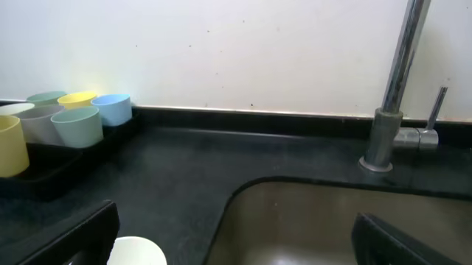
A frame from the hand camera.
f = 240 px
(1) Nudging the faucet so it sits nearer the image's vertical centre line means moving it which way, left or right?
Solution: left
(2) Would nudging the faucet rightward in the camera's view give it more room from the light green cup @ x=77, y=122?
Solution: yes
